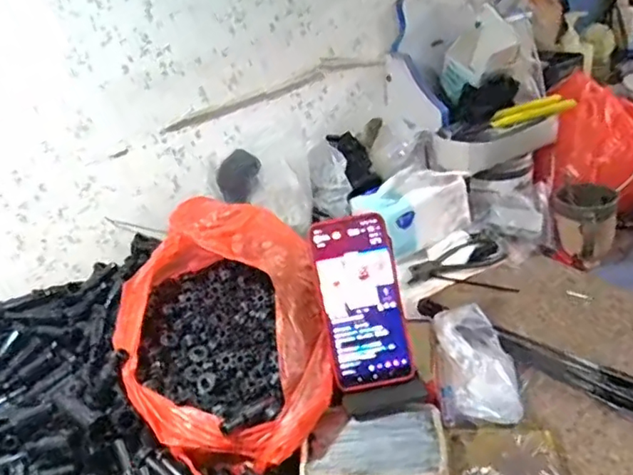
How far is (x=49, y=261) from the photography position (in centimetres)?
77.0

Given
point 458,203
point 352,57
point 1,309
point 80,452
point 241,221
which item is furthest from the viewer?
point 352,57

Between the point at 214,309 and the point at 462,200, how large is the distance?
41.2 cm

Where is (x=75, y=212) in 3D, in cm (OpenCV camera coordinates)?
(-33.0, -3.5, 76.9)

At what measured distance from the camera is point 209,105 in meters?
0.82

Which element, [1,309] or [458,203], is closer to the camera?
[1,309]

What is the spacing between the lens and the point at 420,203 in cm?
81.5

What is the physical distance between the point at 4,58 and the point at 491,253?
0.69m

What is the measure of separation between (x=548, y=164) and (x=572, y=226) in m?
0.13

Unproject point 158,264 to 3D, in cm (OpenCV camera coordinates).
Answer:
(-17.1, 2.9, 61.0)

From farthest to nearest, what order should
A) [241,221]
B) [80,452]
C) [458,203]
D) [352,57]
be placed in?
[352,57] > [458,203] > [241,221] > [80,452]

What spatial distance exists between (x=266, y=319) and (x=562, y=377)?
0.32 metres

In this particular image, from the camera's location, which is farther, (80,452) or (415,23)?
(415,23)

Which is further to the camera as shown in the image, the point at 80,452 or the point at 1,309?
the point at 1,309

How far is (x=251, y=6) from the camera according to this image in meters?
0.81

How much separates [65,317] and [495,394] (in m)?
0.53

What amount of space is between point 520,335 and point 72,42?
64.6 centimetres

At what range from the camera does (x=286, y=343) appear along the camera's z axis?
1.766 feet

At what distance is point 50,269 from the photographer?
2.539ft

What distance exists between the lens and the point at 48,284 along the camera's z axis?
2.537 feet

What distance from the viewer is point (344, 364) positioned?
556mm

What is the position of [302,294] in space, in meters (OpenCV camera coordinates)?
(-0.014, 0.057, 0.576)

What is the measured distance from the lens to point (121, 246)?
0.82m
